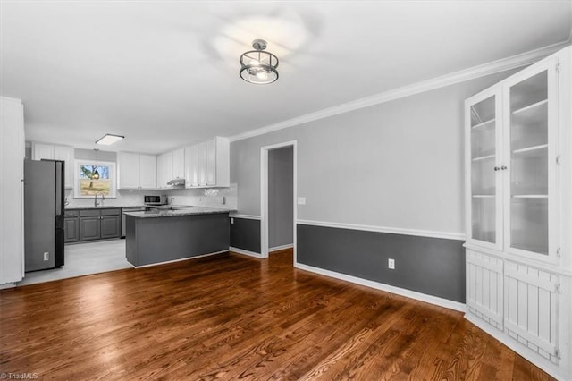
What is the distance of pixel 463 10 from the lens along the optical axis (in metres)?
1.82

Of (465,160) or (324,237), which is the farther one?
(324,237)

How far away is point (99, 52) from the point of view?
2.34 meters

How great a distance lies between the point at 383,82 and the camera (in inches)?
119

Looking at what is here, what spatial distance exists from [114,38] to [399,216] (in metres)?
3.43

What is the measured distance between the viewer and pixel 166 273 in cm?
418

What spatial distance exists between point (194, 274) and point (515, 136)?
433 centimetres

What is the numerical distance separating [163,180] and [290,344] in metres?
6.89

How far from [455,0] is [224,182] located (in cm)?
492

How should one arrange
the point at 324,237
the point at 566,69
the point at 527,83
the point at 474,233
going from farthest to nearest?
the point at 324,237 > the point at 474,233 > the point at 527,83 > the point at 566,69

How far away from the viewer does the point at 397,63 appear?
2576 mm

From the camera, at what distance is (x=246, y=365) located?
190 cm

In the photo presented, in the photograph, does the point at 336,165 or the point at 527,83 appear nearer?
the point at 527,83

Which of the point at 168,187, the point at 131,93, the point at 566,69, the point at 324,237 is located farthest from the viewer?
the point at 168,187

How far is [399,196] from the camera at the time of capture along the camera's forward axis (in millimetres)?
3246

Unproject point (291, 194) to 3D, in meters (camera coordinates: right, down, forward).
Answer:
(0.14, 0.10, 6.20)

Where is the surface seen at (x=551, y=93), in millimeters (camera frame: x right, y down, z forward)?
(1918, -700, 1864)

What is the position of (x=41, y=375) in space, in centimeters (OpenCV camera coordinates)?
(-168, 127, 177)

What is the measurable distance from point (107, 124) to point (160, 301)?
140 inches

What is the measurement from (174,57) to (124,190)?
676 centimetres

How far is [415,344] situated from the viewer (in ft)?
7.14

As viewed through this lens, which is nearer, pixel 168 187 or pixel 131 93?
pixel 131 93

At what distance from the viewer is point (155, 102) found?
3.65m
